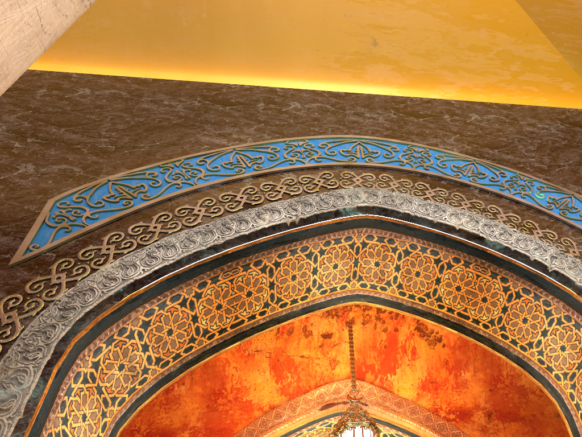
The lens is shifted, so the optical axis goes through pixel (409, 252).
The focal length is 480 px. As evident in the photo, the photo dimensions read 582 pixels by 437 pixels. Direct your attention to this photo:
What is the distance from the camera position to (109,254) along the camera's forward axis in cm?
333

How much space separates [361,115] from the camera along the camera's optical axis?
17.3ft

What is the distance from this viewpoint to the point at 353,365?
5.65 meters

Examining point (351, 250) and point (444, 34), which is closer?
point (351, 250)

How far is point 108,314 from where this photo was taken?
3027 mm

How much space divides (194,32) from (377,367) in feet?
14.8

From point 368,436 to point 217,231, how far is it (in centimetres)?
260

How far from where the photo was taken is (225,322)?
157 inches

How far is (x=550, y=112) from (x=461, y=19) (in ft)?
5.15

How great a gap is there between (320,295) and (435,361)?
8.67 feet

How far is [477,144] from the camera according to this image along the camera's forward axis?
5.18 m

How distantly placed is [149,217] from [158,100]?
186cm

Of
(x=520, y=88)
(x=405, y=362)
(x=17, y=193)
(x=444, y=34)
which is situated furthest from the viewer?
(x=405, y=362)

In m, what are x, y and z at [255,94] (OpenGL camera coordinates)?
(-1.69, 1.73, -5.28)

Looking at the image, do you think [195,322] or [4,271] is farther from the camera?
[195,322]

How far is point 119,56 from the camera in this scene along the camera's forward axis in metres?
5.18

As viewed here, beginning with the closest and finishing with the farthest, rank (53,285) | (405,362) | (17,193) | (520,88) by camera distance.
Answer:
(53,285) → (17,193) → (520,88) → (405,362)

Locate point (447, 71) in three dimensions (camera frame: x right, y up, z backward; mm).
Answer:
(438, 2193, -5865)

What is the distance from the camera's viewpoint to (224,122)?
4.77 metres

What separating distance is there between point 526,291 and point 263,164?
257cm

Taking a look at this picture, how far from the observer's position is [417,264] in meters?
4.33

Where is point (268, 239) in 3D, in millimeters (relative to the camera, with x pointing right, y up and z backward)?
(-1069, 103, -3711)

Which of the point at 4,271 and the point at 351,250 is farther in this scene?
the point at 351,250
